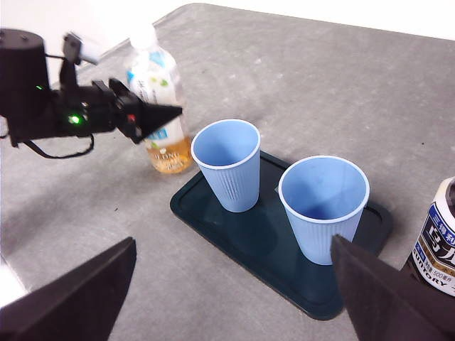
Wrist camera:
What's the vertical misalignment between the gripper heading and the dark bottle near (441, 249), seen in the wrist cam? down: 0.054m
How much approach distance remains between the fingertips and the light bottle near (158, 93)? around 0.314m
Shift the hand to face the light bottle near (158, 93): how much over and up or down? left: 0.096m, then up: 0.014m
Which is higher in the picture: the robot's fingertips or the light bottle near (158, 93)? the light bottle near (158, 93)
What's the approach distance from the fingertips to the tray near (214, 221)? around 0.279m
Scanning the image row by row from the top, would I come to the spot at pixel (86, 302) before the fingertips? no
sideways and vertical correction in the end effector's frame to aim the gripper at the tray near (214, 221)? left: 0.026m, then down: 0.153m
